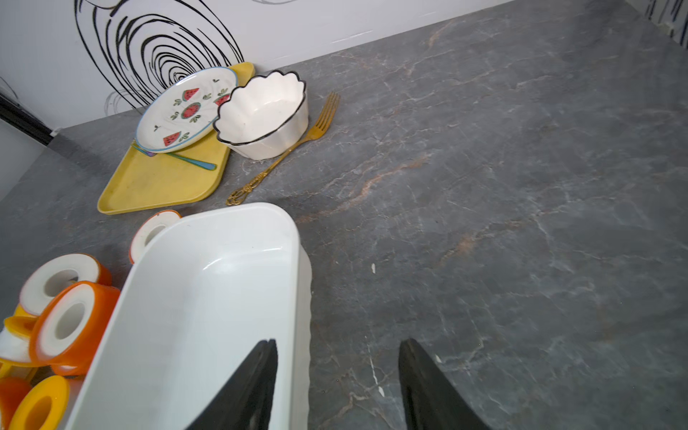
What is the current distance between the fingertips and the yellow tray at column 158, row 181?
Around 416 millimetres.
What direction, left or right, puts the gripper in line with the orange spool at column 70, row 327?
Left.
Find the distance between the orange spool at column 70, row 327 and the camera.
Around 239 millimetres.
